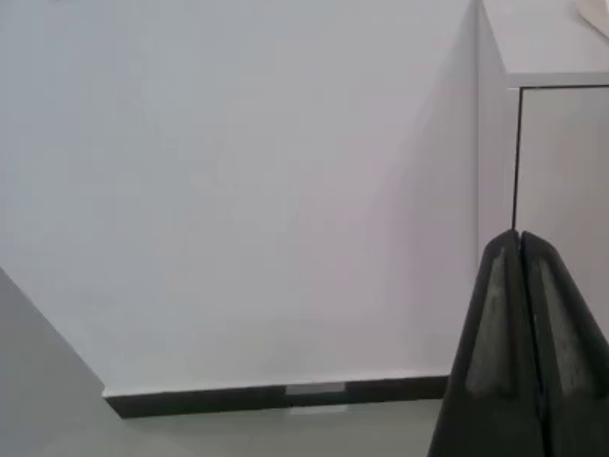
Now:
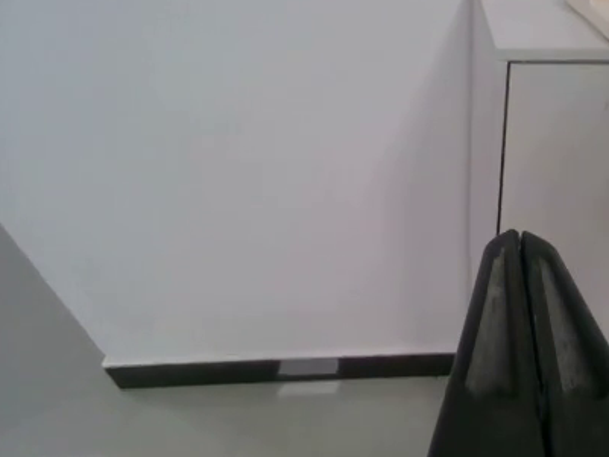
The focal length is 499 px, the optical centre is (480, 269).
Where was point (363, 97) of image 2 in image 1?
[364, 119]
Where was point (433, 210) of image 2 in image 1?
[440, 232]
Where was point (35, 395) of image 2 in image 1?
[36, 427]
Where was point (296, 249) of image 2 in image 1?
[299, 275]
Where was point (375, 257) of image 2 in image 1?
[381, 281]
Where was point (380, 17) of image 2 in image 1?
[380, 34]
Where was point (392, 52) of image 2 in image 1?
[393, 71]
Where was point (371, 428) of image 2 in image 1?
[380, 456]
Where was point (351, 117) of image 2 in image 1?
[352, 140]
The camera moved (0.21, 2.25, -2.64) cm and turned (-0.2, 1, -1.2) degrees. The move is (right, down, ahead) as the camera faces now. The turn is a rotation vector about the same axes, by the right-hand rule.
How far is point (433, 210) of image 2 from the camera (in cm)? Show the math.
In image 1: (440, 232)
Lens distortion: small
Without the rotation = (440, 232) rotated by (0.2, -1, 1.2) degrees = (432, 229)
Disparity in y = 229 - 210 = 19 px
Pixels from centre = 229 - 269 = -40 px
Depth = (focal length * move down - pixels from centre * move ahead) / disparity = (499 * 2.25 - (-40) * (-2.64)) / 19 = (1122.75 - 105.6) / 19 = 1017.15 / 19 = 53.5 cm
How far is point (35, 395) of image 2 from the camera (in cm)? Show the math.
In image 1: (36, 427)
Lens distortion: too large to triangulate
Depth: about 66.6 cm
